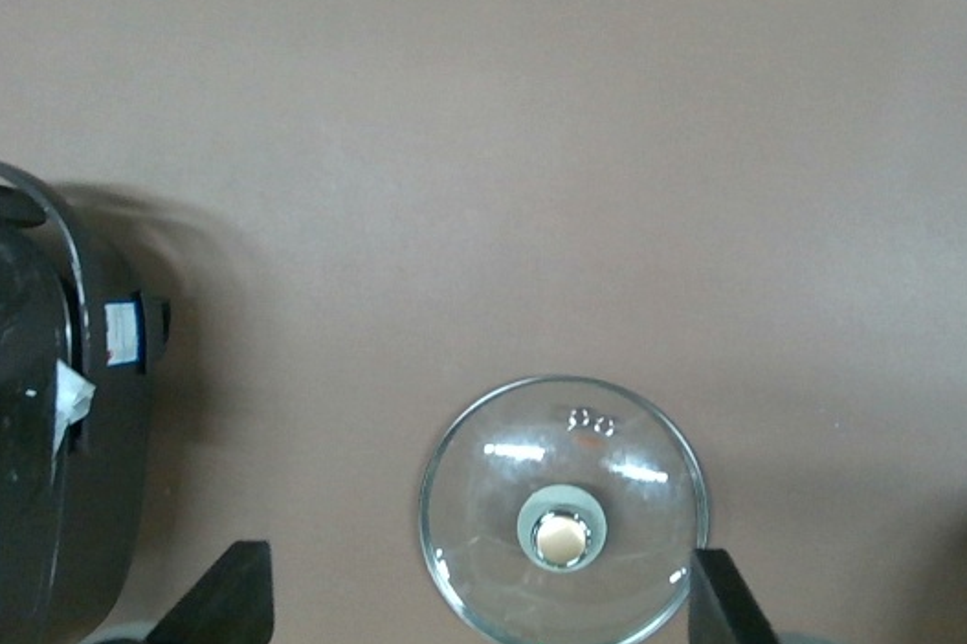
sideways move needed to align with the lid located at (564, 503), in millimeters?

39 millimeters right

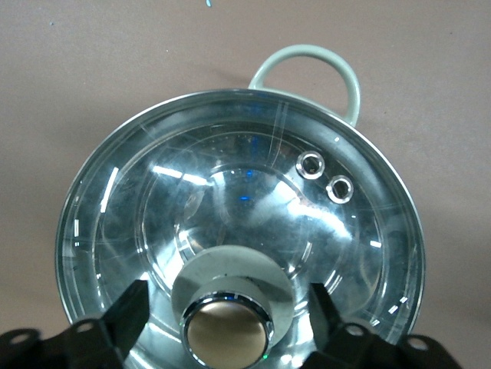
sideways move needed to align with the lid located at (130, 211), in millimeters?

74 millimeters left

